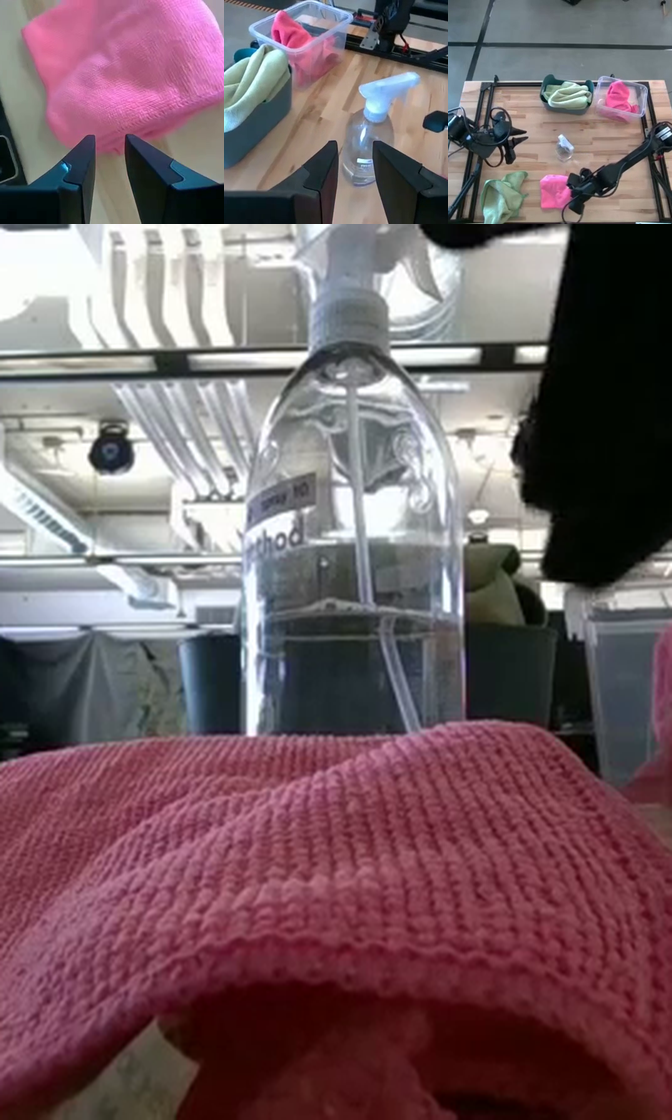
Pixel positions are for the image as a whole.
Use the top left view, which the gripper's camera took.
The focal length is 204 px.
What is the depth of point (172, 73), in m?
0.131
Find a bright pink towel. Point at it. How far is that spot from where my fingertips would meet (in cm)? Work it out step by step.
Where the fingertips would meet: at (115, 145), depth ≈ 10.9 cm
Bright pink towel: at (134, 74), depth ≈ 14.2 cm
Forward = object depth - fingertip depth = 14.2 - 10.9 = 3.3 cm
Right of the fingertips ≈ 1.6 cm
Down from the fingertips ≈ -4.4 cm
Distance = √(forward² + right² + down²) = √(3.3² + 1.6² + (-4.4)²) = 5.7 cm
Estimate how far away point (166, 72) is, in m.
0.132
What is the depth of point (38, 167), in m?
0.203
